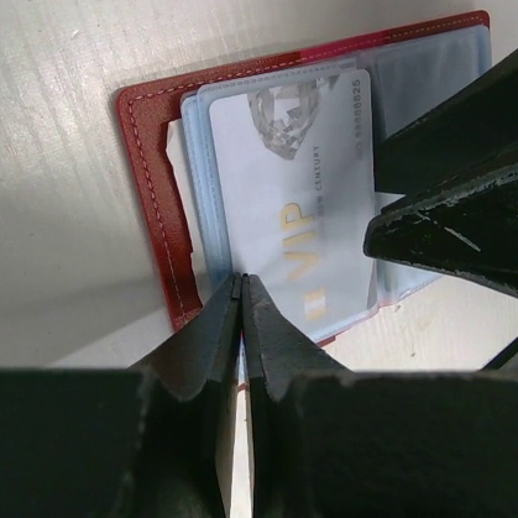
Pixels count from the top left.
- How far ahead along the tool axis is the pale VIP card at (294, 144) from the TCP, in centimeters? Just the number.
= 3.0
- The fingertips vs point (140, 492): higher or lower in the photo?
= higher
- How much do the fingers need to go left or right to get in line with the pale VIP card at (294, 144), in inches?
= right by 0.7
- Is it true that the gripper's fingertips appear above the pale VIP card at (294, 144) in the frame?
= no
